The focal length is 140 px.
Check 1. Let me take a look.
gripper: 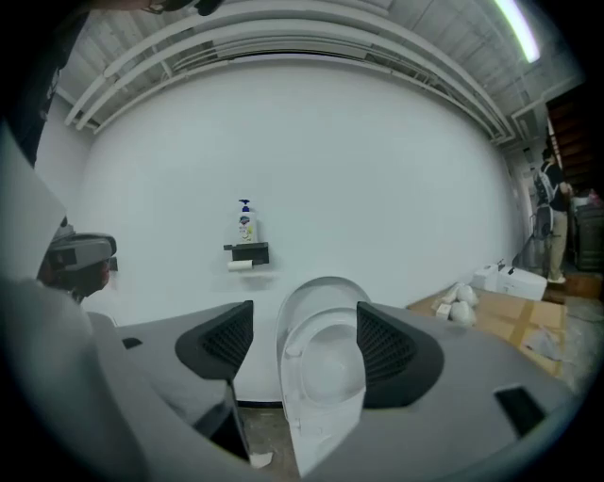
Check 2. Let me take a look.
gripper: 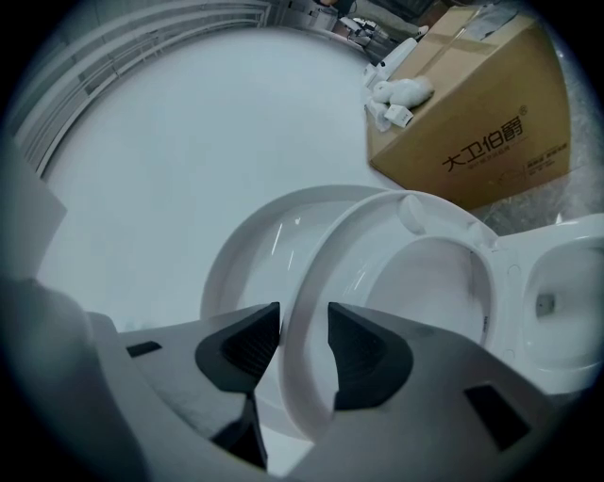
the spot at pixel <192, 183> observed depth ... 35.1 cm
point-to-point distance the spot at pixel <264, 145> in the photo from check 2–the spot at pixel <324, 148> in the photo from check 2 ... 23.0 cm
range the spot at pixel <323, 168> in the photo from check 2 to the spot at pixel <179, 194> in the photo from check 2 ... 48.3 cm
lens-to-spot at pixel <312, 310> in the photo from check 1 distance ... 47.4 cm
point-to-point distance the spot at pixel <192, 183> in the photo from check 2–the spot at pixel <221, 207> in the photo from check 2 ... 12.8 cm
